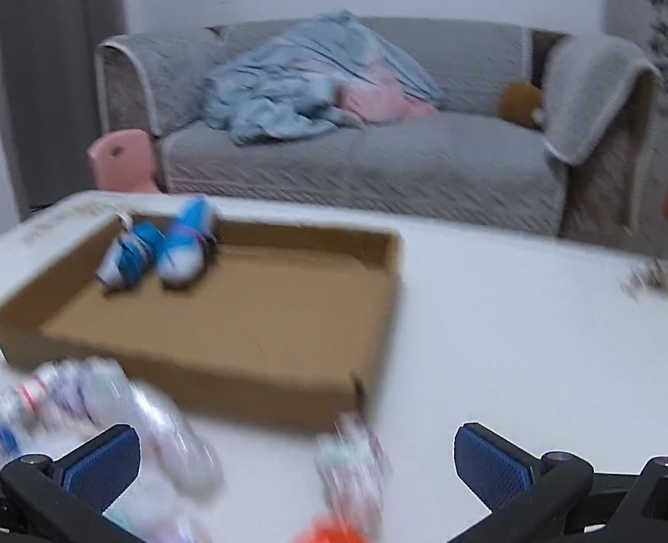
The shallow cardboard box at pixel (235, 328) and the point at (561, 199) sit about 90.6 cm from each other.
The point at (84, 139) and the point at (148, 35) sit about 69.1 cm from each other.
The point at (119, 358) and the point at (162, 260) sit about 13.3 cm from each other.
